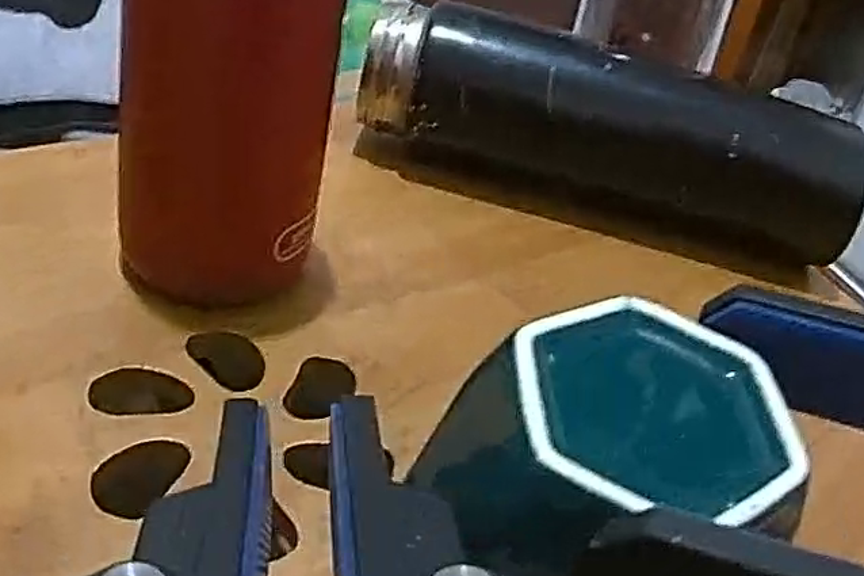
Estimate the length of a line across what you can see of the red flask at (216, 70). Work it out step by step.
Physical size ~ 5.7 cm
Endpoints: (120, 61), (334, 81)
Size in pixels = sqrt((334 - 120)**2 + (81 - 61)**2) = 215 px
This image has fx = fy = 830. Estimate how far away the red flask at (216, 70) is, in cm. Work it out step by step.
Depth = focal length * physical size / size in pixels = 830 * 5.7 / 215 = 22.0 cm
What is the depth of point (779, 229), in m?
0.292
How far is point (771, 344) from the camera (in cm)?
11.4
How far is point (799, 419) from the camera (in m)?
0.234
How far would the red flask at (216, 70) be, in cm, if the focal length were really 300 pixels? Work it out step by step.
Depth = focal length * physical size / size in pixels = 300 * 5.7 / 215 = 8.0 cm
